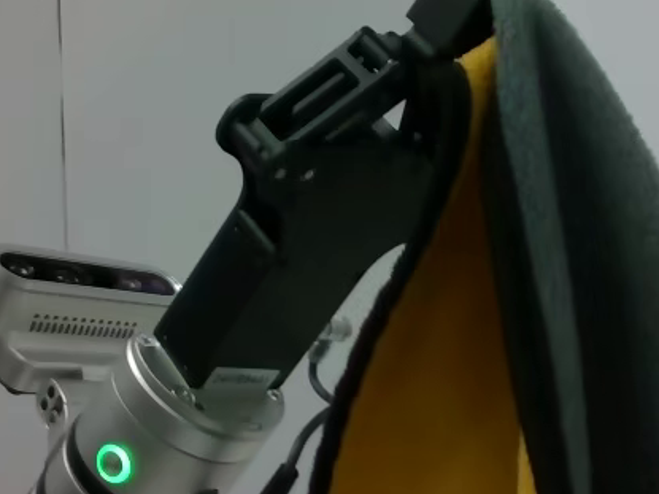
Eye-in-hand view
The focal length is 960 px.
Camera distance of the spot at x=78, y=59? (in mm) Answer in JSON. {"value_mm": 720}
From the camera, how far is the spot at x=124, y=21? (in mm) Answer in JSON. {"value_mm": 739}
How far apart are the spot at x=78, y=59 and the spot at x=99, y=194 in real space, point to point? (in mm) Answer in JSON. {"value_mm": 100}
